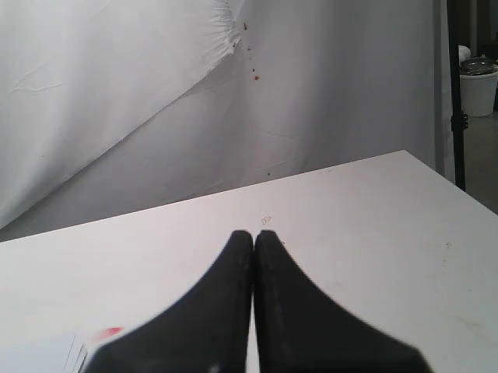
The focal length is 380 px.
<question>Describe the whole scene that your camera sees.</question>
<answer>Your dark gripper points out over a mostly bare white surface, with a faint pinkish-red patch near the lower left. A plain grey sheet hangs behind the surface. At the right edge there is a dark upright pole, with a white container beyond it.</answer>
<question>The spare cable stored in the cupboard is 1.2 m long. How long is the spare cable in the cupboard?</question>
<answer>The spare cable is 1.2 m long.</answer>
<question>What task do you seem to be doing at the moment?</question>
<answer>No clear task is visible</answer>
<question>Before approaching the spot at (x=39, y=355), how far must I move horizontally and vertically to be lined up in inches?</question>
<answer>Left 8.6 inches and down 9.8 inches</answer>
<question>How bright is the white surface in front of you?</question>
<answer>It is very bright, looking almost washed out in places.</answer>
